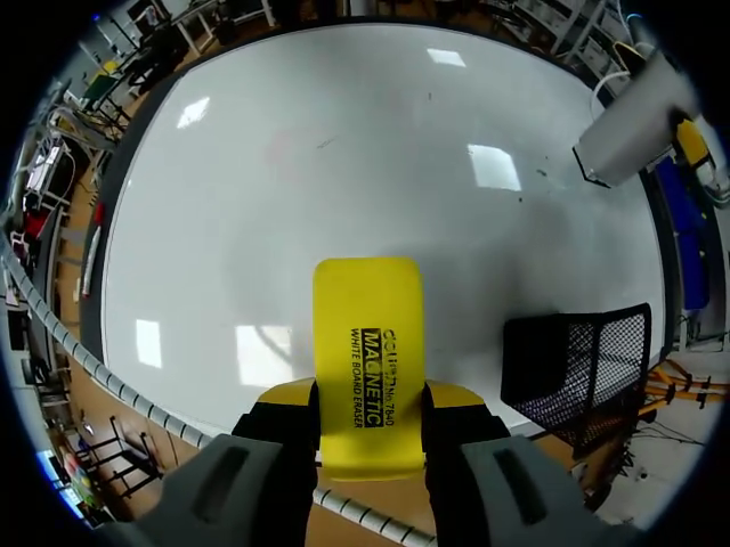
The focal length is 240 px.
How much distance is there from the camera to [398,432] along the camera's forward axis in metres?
0.085

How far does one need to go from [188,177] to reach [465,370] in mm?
331

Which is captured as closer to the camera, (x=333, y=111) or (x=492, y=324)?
(x=492, y=324)

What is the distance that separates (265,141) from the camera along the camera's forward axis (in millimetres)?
193

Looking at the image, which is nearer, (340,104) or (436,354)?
(436,354)

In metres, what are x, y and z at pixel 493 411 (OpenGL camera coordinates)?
(0.101, -0.110, -0.158)

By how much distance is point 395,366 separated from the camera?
9.1 centimetres

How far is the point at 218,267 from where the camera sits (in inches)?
6.96

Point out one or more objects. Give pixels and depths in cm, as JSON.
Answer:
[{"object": "eraser", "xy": [368, 343], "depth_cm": 9.2}]

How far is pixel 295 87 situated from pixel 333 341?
0.283 m

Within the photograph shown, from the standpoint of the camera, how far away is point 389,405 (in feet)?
0.286

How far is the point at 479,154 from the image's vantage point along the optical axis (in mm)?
188

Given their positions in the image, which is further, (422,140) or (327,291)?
(422,140)

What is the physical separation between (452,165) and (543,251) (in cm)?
11.2

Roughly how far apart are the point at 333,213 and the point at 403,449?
16.3 cm

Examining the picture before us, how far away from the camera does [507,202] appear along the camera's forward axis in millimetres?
181

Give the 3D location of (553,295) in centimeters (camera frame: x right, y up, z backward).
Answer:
(16.3, -1.5, -16.9)

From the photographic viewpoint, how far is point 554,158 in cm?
18.9
